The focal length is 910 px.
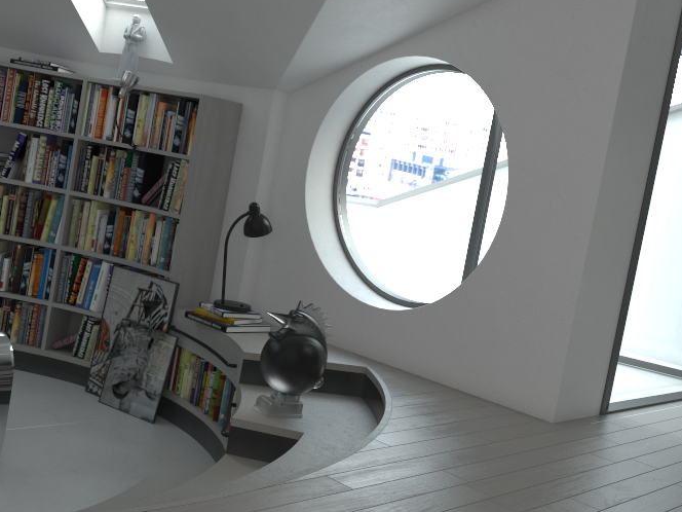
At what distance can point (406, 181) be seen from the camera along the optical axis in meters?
35.6

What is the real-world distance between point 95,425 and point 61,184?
1.75 meters

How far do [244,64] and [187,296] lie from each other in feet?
5.04

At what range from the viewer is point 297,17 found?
4922 mm

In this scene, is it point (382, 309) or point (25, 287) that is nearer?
point (382, 309)

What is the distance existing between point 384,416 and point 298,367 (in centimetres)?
50

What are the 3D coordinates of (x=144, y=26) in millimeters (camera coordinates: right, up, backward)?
(-1341, 1565, -6182)

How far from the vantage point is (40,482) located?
14.5ft

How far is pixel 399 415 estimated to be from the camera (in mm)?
4136

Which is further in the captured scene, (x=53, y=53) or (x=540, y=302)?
(x=53, y=53)

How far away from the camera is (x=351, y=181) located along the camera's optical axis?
117 ft

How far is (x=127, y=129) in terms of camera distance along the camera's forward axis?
19.8 feet

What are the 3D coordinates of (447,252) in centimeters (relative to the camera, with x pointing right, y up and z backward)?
(293, 10, -2506)

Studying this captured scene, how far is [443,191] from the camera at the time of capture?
82.6 feet

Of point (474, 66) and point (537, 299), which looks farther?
point (474, 66)

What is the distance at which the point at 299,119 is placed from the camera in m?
5.80

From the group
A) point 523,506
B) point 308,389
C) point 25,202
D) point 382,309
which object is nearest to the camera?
point 523,506

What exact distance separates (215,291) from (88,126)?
1.41m

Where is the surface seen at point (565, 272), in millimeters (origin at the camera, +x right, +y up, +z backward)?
(1116, -84, -4524)

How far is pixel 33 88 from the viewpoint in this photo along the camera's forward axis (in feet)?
20.1

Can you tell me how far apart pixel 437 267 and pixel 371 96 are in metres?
19.6

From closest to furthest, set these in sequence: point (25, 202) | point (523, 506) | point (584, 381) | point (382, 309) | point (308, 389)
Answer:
point (523, 506)
point (308, 389)
point (584, 381)
point (382, 309)
point (25, 202)

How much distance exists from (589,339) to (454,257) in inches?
805
